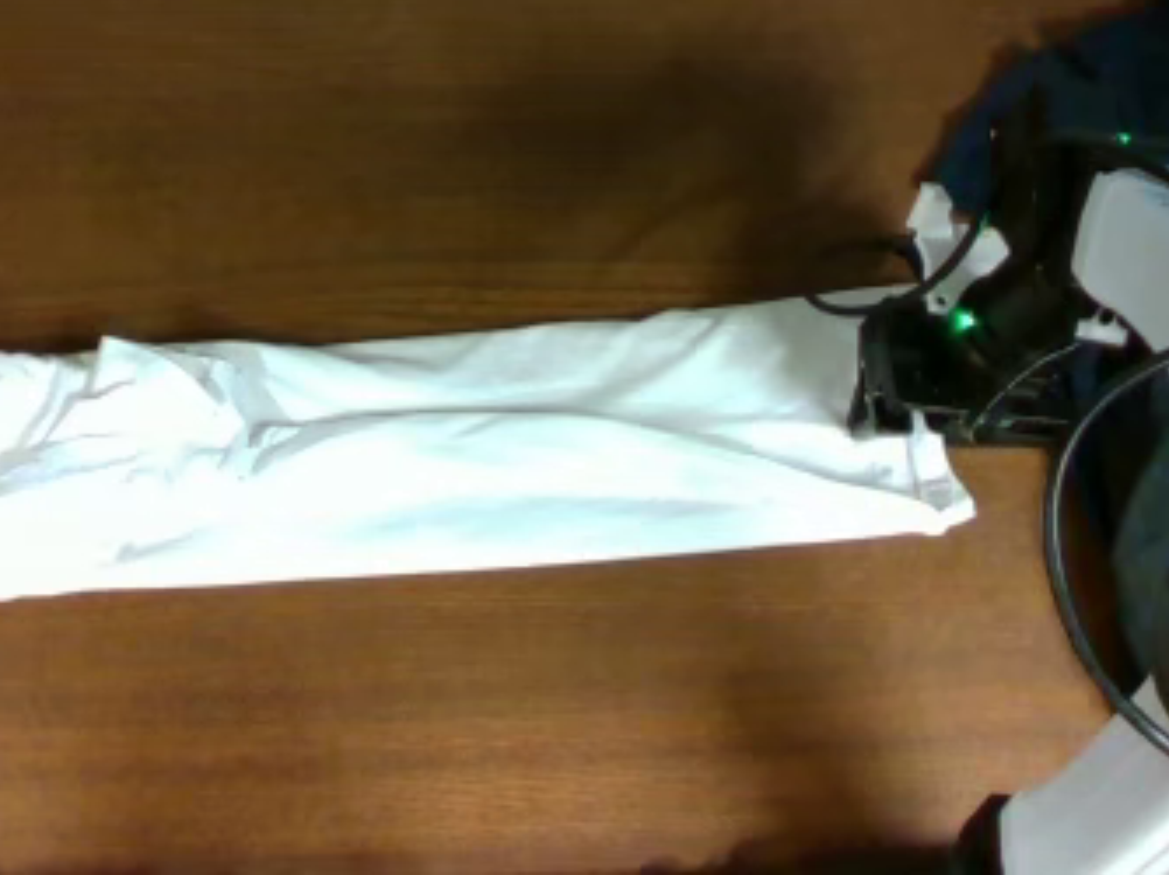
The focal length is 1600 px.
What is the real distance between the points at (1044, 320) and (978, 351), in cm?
5.0
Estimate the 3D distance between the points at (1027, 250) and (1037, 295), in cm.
4.1
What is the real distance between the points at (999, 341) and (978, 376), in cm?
3.1
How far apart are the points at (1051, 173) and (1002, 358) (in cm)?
12.8
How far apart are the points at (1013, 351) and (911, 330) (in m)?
0.07
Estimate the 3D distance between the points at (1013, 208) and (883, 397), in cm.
16.7
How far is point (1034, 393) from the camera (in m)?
0.84
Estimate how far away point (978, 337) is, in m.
0.80
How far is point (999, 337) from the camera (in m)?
0.79
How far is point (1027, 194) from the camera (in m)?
0.70
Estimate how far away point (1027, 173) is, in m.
0.70
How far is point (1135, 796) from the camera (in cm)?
58.2
